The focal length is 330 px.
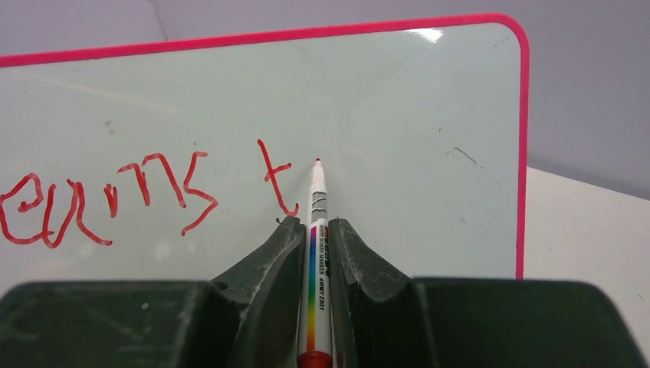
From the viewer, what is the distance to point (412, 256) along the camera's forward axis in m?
0.224

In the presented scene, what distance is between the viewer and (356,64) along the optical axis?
0.663 ft

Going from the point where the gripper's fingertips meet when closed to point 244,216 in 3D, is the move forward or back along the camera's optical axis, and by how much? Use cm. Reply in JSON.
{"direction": "forward", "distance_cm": 6.6}

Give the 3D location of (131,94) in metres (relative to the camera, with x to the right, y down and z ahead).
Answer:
(-0.111, -0.052, 0.192)

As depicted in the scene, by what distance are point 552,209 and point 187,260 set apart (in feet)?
1.465

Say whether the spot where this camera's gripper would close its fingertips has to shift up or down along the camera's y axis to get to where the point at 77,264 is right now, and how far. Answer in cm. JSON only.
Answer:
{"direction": "down", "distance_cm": 3.3}

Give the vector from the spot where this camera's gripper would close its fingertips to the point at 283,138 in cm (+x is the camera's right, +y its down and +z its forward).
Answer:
(-2.1, -4.7, 6.1)

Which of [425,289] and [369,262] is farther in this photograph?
[369,262]

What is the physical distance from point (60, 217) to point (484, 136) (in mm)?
269

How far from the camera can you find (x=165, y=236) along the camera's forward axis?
0.210 metres

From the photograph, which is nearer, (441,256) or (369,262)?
(369,262)

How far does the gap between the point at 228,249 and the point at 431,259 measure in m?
0.135

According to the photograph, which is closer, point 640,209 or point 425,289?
point 425,289

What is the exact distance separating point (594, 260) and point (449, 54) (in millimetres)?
348

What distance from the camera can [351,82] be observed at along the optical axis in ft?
0.674

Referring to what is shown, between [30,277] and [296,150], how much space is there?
182 mm

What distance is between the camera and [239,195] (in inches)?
8.38

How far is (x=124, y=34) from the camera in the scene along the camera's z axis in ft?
1.923

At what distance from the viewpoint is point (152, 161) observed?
0.661 feet

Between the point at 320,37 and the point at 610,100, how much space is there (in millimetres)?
383

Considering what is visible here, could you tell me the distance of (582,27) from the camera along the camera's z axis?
0.345 m

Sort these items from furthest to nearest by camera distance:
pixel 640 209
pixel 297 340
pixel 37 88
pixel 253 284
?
pixel 640 209, pixel 37 88, pixel 297 340, pixel 253 284

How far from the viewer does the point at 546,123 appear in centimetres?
43.3

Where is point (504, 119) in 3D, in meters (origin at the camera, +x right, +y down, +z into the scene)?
(0.115, -0.040, 0.208)

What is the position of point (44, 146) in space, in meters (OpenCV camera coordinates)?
(-0.162, -0.022, 0.191)

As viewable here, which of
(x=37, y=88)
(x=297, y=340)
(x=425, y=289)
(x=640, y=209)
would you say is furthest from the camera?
(x=640, y=209)

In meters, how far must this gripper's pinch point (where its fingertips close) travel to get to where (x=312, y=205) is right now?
0.013
